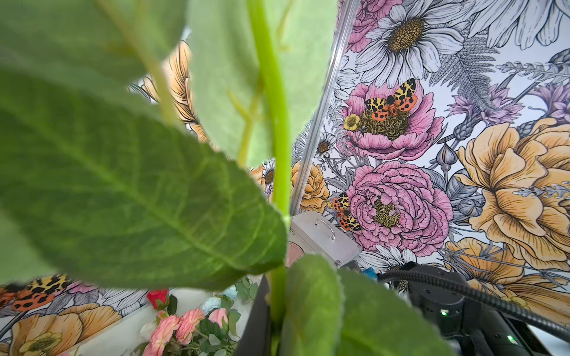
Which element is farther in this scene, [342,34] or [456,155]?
[342,34]

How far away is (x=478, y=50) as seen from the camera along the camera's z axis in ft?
1.71

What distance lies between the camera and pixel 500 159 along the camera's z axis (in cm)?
53.0

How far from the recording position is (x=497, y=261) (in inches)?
22.31

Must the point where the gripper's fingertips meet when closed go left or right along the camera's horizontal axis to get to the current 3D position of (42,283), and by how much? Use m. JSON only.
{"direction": "left", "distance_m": 0.462}

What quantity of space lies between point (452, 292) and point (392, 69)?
0.64m

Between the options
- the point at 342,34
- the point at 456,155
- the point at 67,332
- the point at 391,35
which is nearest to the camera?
the point at 67,332

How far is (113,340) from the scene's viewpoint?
1.660 ft

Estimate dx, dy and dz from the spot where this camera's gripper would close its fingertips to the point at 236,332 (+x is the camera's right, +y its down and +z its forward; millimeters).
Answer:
(-122, 382, 479)

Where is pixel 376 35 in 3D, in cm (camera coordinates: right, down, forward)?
(32.9, -43.1, 66.9)

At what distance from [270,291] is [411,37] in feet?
2.62

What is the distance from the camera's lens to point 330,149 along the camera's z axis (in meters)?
0.86

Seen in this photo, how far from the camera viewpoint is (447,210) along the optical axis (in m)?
0.62

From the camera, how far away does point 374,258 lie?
2.636ft

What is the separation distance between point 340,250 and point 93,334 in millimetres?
738

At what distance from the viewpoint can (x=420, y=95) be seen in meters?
0.62

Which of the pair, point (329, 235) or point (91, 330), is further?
point (329, 235)

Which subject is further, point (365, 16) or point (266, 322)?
point (365, 16)

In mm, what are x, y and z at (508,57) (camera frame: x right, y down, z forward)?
(566, -266, 491)

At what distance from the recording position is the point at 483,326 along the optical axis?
0.26 metres

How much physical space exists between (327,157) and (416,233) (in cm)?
41.2

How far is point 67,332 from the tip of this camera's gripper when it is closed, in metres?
0.68

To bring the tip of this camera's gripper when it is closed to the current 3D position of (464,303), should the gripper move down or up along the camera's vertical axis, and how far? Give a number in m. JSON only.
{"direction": "down", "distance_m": 0.092}

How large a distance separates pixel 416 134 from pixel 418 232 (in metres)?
0.31

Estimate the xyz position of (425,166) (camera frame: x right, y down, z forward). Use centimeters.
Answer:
(47.1, -1.8, 64.2)

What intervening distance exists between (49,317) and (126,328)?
169mm

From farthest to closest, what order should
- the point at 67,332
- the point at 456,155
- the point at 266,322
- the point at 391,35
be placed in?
the point at 391,35, the point at 456,155, the point at 67,332, the point at 266,322
